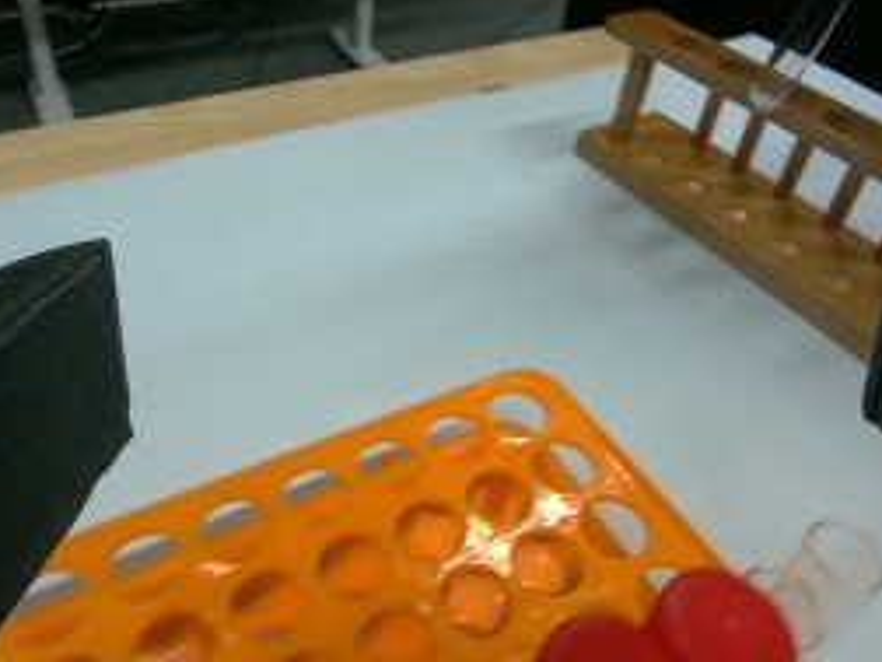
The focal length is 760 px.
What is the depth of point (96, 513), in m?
0.248
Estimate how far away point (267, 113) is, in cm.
50.6
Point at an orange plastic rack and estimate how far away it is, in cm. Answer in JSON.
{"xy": [467, 523], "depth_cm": 20.3}
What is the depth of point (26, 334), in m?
0.069
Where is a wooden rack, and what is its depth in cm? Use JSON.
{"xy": [785, 239], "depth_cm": 38.3}
